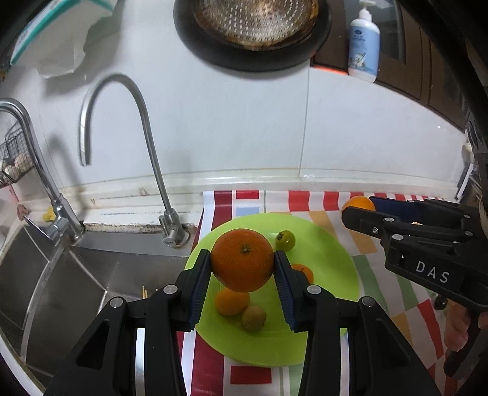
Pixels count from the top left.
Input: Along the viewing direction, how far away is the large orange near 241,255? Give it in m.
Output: 0.100
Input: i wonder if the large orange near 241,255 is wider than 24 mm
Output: Yes.
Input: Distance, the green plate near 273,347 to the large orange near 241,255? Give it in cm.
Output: 12.8
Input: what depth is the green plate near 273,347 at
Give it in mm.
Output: 148
